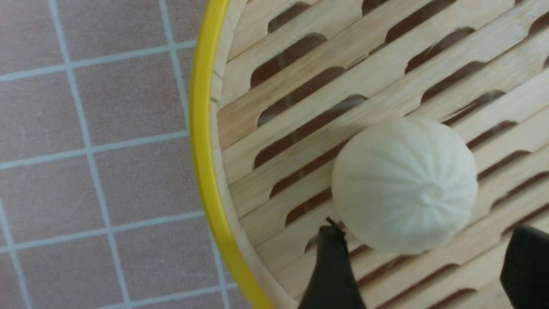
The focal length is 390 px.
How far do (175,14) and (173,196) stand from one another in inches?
3.38

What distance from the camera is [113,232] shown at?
0.19 metres

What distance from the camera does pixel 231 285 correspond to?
192mm

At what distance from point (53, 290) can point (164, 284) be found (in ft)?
0.18

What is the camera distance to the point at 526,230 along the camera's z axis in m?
0.11

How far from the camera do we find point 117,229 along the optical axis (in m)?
0.19

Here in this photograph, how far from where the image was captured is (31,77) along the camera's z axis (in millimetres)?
179

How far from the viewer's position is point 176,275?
0.19 m

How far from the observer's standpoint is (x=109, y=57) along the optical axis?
0.18 m

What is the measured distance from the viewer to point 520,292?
10.7 cm

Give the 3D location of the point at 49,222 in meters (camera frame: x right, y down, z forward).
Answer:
(-0.109, 0.030, 0.186)

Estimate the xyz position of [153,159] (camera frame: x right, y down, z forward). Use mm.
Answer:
(-59, 0, 186)

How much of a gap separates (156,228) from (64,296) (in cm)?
5.7

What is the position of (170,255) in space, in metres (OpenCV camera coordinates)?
(-0.052, 0.047, 0.191)

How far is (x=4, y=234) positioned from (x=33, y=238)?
14 mm

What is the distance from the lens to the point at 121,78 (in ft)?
0.60

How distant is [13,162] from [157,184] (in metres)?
0.07
